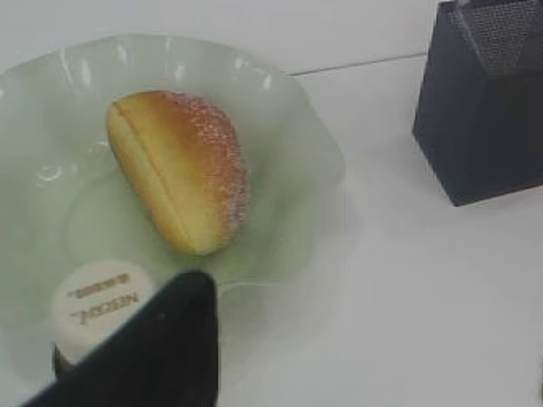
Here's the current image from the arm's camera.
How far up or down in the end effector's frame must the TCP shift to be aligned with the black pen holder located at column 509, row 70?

6.0cm down

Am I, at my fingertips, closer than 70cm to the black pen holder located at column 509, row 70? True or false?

True

